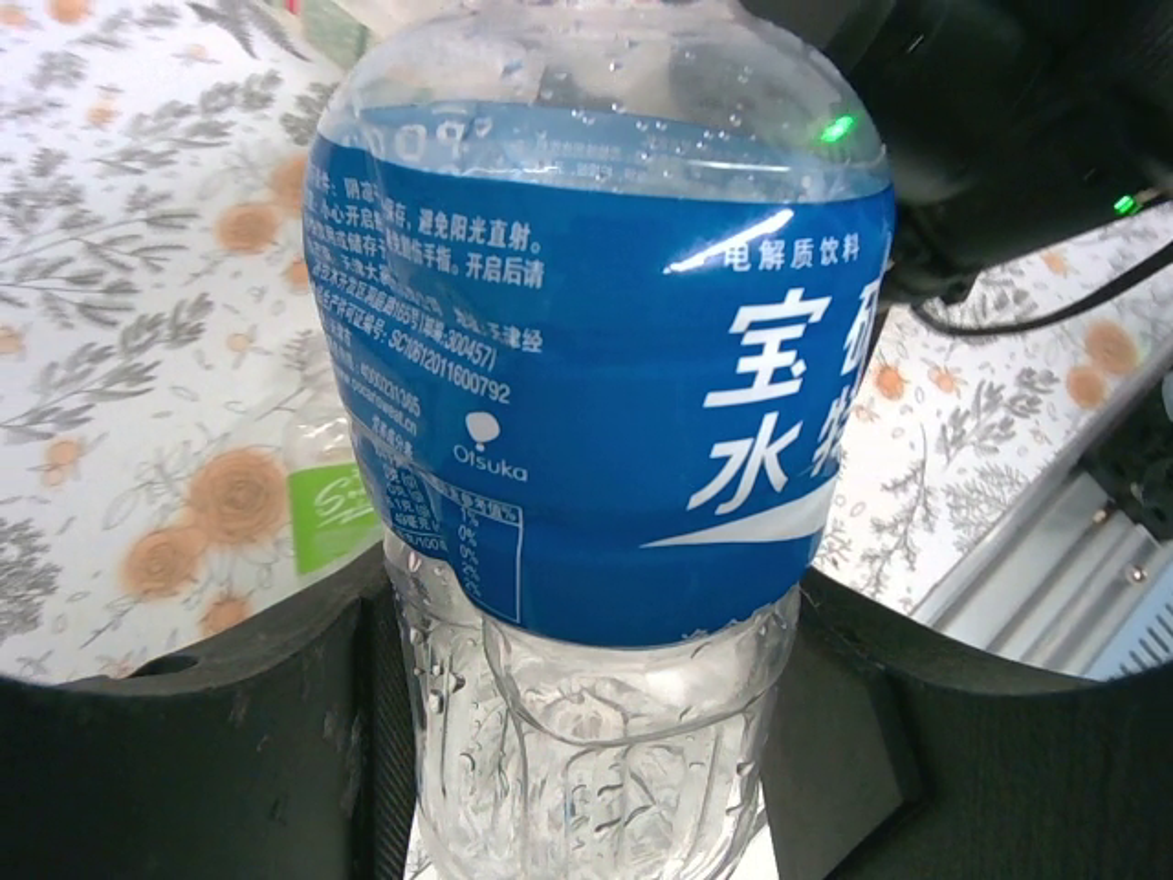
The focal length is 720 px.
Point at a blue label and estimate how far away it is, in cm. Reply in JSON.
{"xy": [600, 385], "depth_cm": 5.8}
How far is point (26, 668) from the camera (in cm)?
29.5
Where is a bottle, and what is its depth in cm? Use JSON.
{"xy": [600, 220], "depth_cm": 5.4}
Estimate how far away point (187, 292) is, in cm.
35.4
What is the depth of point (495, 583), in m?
0.07
